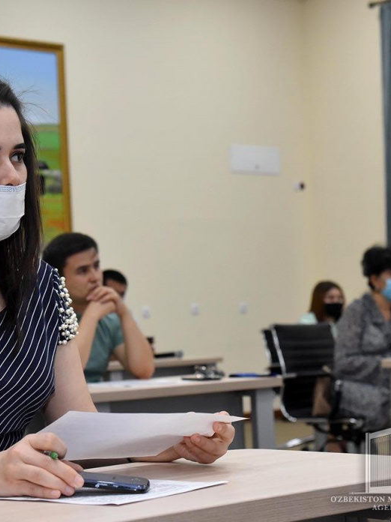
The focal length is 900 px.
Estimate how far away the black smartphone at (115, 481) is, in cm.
110.4
